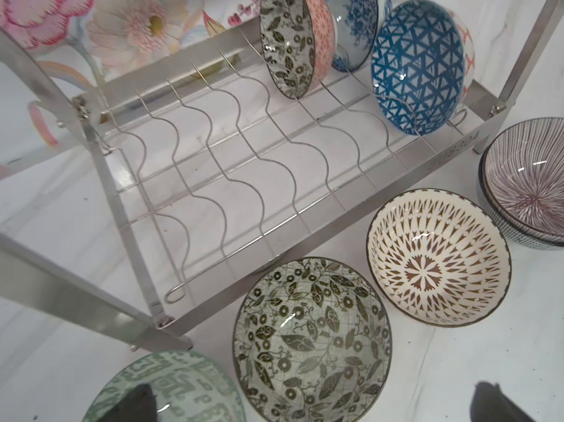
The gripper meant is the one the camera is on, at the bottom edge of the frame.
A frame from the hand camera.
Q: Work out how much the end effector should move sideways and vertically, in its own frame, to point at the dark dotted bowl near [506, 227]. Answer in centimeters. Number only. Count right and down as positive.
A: 16.6, 4.0
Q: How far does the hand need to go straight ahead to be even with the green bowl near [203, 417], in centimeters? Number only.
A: 10.3
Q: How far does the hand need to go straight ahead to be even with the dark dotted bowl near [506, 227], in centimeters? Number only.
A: 17.9
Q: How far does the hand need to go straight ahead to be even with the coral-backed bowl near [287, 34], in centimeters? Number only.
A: 39.4
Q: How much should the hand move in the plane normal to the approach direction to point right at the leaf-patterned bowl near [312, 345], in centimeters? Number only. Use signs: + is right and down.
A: 0.1, 12.9
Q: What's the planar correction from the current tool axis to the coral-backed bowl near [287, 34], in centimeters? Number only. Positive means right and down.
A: -2.9, -10.1
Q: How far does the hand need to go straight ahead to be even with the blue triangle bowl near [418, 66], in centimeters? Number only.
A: 28.0
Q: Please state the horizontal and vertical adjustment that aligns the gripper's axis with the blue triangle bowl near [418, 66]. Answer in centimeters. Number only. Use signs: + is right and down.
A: 10.5, -7.2
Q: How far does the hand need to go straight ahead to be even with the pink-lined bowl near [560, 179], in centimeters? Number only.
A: 22.8
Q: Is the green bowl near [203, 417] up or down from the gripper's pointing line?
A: down
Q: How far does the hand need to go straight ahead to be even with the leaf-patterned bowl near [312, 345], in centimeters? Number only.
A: 14.3
